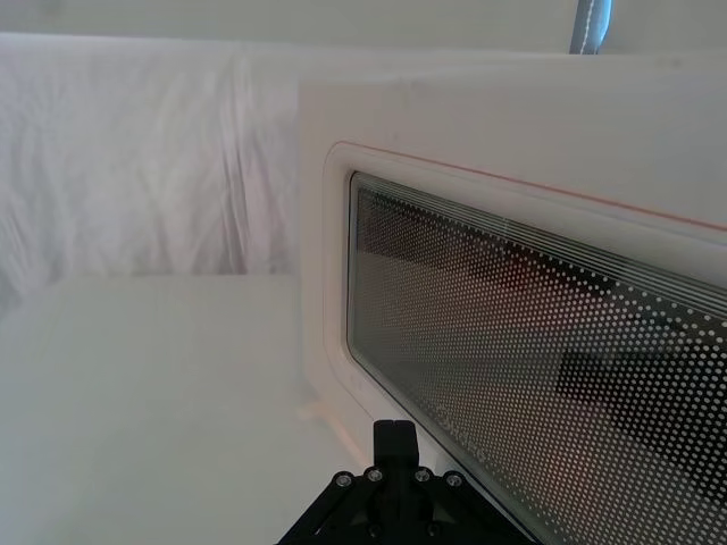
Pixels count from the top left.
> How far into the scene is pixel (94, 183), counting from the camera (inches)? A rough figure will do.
25 inches
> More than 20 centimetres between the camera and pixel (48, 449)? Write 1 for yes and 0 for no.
1
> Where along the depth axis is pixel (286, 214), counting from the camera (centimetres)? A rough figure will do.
68 centimetres
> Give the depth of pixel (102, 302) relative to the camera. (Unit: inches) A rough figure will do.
21 inches
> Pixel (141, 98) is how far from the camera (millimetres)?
603 millimetres
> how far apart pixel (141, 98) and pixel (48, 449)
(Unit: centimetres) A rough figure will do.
46 centimetres
